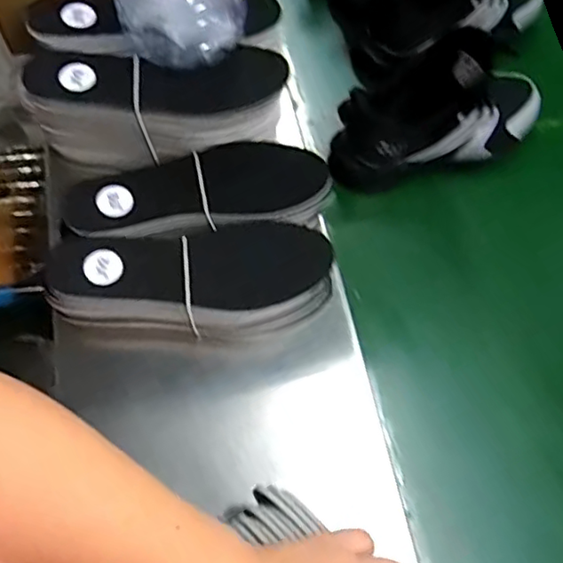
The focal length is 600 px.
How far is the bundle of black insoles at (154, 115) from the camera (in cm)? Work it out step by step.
Edges: (20, 86), (287, 81)
Physical size parallel to the image plane ≈ 23.4 cm
Apparent size = √((287 − 20)² + (86 − 81)²) = 267 px
Depth = focal length × physical size ÷ apparent size = 600 × 23.4 ÷ 267 = 52.6 cm
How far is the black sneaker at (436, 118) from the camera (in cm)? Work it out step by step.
Edges: (339, 183), (528, 77)
Physical size parallel to the image plane ≈ 20.0 cm
Apparent size = √((528 − 339)² + (183 − 77)²) = 217 px
Depth = focal length × physical size ÷ apparent size = 600 × 20.0 ÷ 217 = 55.3 cm
